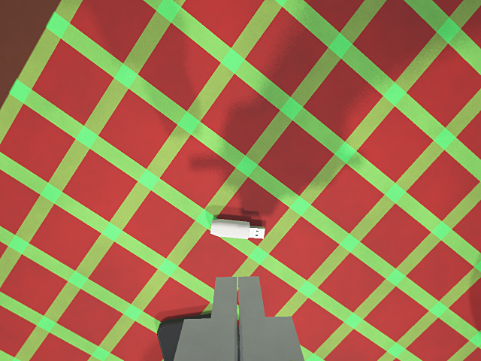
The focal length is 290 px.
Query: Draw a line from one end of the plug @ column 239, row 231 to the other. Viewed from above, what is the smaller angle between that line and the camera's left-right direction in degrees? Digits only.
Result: 7
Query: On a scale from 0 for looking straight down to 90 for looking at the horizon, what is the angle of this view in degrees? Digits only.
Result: 14
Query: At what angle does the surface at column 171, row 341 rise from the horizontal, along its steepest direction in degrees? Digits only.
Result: 0
